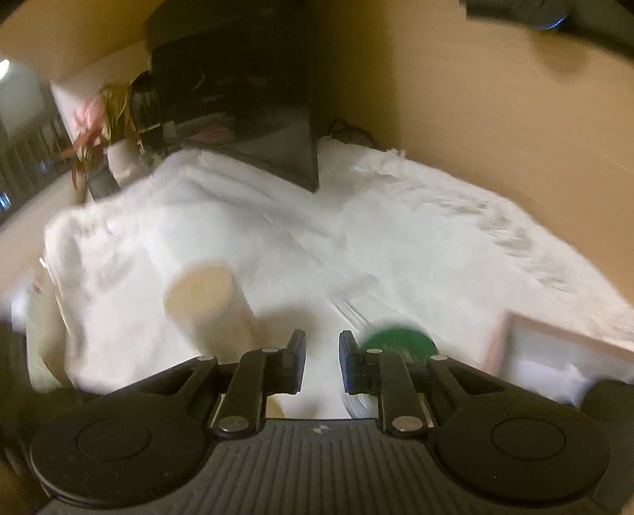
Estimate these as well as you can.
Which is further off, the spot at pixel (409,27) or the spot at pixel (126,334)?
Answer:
the spot at pixel (126,334)
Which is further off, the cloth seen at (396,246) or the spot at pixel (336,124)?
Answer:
the spot at pixel (336,124)
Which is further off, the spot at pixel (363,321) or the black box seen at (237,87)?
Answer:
the black box seen at (237,87)
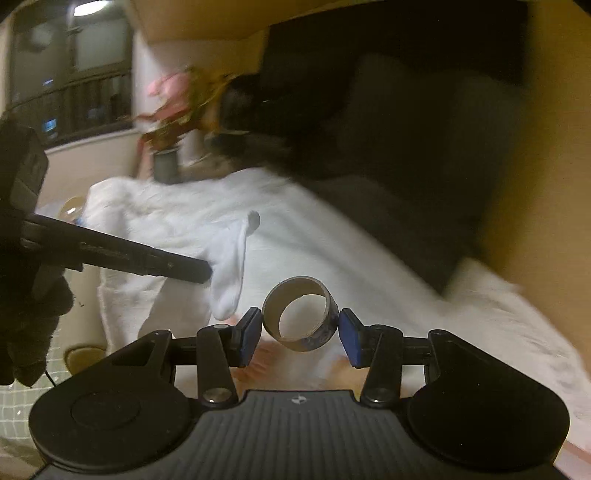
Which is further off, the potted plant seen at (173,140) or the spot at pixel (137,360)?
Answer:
the potted plant seen at (173,140)
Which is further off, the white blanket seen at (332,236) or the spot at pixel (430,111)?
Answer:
the white blanket seen at (332,236)
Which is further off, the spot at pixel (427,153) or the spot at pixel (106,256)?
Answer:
the spot at pixel (427,153)
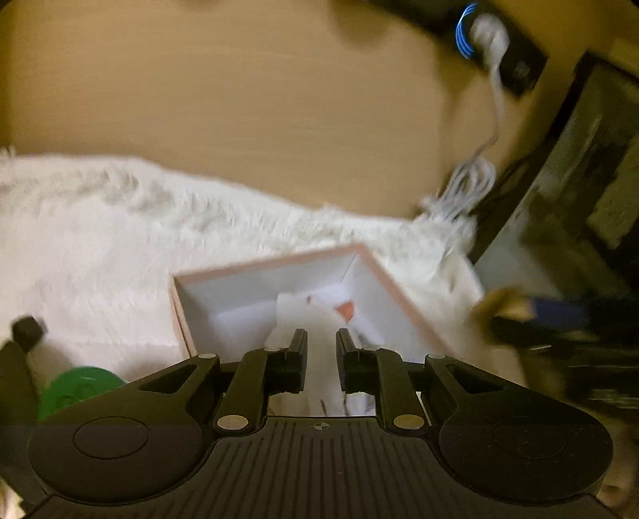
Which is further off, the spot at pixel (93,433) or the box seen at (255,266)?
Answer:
the box seen at (255,266)
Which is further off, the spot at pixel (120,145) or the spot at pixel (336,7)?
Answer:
the spot at pixel (120,145)
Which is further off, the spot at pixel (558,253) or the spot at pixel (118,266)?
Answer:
the spot at pixel (558,253)
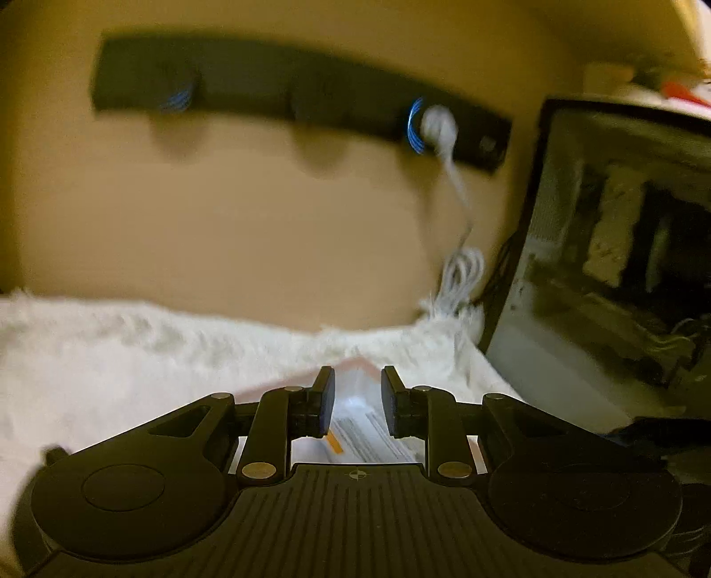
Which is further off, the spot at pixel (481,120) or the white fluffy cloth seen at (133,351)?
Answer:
the spot at pixel (481,120)
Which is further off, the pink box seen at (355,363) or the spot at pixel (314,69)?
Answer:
the pink box seen at (355,363)
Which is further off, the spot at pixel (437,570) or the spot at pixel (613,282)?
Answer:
the spot at pixel (613,282)
